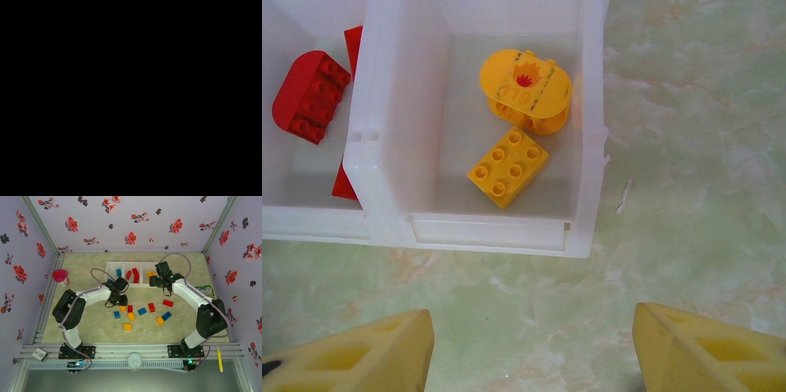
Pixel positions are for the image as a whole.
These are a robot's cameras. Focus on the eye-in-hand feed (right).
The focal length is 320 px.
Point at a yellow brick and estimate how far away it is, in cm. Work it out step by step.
Position in the image: (508, 166)
Edges: (485, 192), (534, 140)
Size in pixels = sqrt((534 - 485)**2 + (192 - 140)**2) = 71 px
Physical size ~ 4.8 cm
Depth = focal length * physical size / size in pixels = 320 * 4.8 / 71 = 21.6 cm
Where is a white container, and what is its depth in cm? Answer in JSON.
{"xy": [492, 233], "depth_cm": 18.7}
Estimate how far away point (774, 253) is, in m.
0.208
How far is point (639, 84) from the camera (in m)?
0.237
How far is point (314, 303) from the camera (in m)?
0.232
